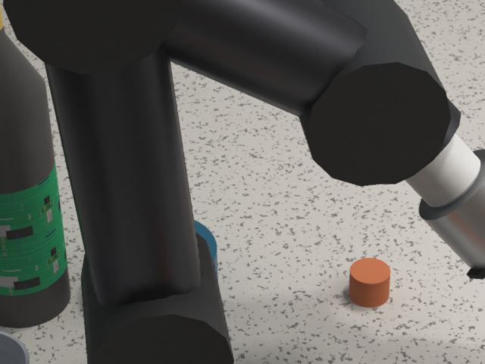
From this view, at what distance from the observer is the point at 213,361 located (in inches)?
40.13

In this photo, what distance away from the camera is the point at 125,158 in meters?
0.922

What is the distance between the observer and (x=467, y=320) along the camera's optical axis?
1.256 meters

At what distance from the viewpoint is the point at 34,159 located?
1163 millimetres

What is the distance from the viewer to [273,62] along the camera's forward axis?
0.941 metres

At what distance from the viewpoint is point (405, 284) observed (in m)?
1.298

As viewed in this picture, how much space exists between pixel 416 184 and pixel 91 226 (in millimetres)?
263

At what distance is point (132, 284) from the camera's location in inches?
38.93

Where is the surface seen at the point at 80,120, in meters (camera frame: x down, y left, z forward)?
(-0.041, 0.109, 0.907)

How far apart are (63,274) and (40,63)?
0.456m

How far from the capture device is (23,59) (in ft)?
3.737

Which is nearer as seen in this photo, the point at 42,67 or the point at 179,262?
the point at 179,262

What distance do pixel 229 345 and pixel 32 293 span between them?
282mm

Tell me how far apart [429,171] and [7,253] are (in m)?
0.394

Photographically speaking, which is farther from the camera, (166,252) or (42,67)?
(42,67)

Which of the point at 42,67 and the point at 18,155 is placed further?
the point at 42,67

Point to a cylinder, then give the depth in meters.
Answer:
(369,282), 1.256 meters

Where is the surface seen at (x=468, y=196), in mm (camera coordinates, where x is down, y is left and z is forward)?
(11, -176, 1051)
